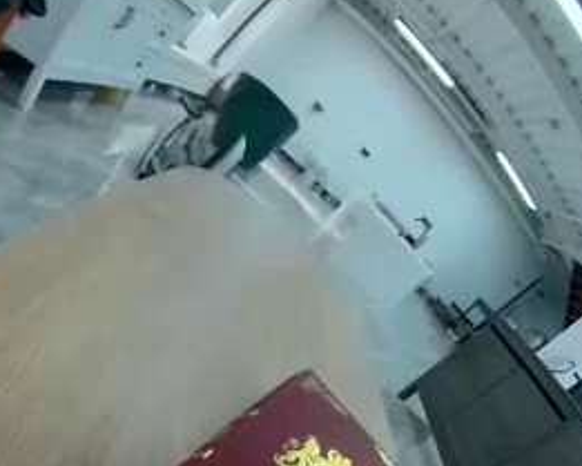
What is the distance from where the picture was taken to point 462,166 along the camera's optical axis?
5.17 meters

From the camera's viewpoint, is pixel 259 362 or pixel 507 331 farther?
pixel 507 331

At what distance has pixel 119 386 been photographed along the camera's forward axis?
23.9cm

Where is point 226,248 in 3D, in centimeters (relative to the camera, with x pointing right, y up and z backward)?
(-10.4, -2.3, -56.9)

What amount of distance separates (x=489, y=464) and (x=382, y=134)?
5.09m

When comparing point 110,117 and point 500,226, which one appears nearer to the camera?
point 110,117

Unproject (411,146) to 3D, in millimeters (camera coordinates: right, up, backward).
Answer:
(1803, 1433, -5310)

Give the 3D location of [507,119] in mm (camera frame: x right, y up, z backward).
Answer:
(2981, 1870, -4529)

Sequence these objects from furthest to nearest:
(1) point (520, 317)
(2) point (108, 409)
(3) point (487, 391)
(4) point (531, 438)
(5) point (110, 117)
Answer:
1. (1) point (520, 317)
2. (5) point (110, 117)
3. (3) point (487, 391)
4. (4) point (531, 438)
5. (2) point (108, 409)

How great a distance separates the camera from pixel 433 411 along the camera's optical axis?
4.580 feet

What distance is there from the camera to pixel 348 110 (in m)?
5.44

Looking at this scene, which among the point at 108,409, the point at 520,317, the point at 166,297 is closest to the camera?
the point at 108,409

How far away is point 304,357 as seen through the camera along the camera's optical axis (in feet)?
1.50

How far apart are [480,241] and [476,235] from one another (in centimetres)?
13.3

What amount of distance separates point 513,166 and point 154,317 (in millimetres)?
5749

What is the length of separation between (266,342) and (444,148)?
5566 millimetres

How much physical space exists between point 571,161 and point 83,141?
4.96m

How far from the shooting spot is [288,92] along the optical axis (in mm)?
5547

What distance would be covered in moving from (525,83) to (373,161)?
2.43m

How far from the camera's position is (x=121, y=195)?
48.0 centimetres

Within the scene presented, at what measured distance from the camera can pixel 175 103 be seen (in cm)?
380.7

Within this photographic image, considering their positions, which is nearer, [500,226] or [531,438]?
[531,438]

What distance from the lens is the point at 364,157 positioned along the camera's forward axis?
5.45 metres
